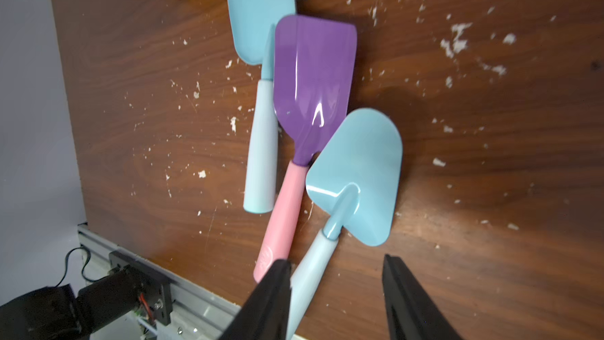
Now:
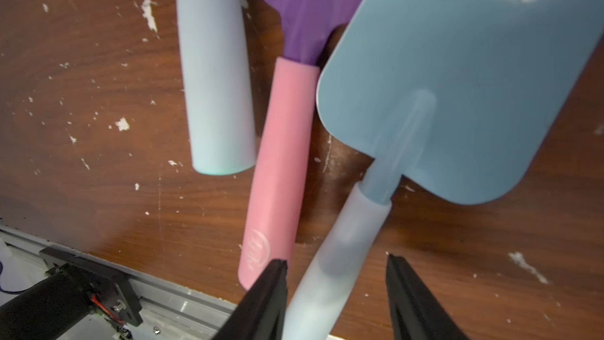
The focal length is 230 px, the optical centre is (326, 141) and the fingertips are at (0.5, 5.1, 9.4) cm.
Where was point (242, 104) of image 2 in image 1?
[271, 179]
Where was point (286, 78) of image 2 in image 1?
[293, 171]
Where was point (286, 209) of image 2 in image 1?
[284, 237]
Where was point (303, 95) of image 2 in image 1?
[300, 180]
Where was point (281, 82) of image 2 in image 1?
[290, 172]
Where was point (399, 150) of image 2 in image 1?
[341, 212]
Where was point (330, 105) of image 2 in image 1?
[312, 185]
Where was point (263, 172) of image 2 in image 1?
[276, 215]
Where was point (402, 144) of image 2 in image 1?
[342, 210]
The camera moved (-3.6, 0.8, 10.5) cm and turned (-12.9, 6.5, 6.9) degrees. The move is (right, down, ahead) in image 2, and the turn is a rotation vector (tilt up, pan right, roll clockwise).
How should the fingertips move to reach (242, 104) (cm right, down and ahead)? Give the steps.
Same point in image 1: (271, 179)
Lens distortion: small, but non-square pixels can throw off triangulation
Depth ≈ 9.8 cm
Right of the camera = (x - centre x) × depth / focal length = (242 - 326) × 9.8 / 230 = -3.6 cm
Down from the camera = (y - centre y) × depth / focal length = (104 - 141) × 9.8 / 230 = -1.6 cm
From the fingertips = (right, down, depth) - fingertips = (-3.6, -1.6, 9.8) - (0.5, 5.1, 9.4) = (-4.1, -6.7, 0.4) cm
Would closing now pinch that exact spot? no
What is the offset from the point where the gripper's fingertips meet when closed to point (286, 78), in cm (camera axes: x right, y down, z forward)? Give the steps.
Same point in image 1: (293, 171)
Lens distortion: small, but non-square pixels can throw off triangulation
Depth ≈ 9.2 cm
Right of the camera = (x - centre x) × depth / focal length = (286 - 326) × 9.2 / 230 = -1.6 cm
Down from the camera = (y - centre y) × depth / focal length = (78 - 141) × 9.2 / 230 = -2.5 cm
From the fingertips = (right, down, depth) - fingertips = (-1.6, -2.5, 9.2) - (0.5, 5.1, 9.4) = (-2.1, -7.6, -0.2) cm
Would closing now pinch that exact spot? no
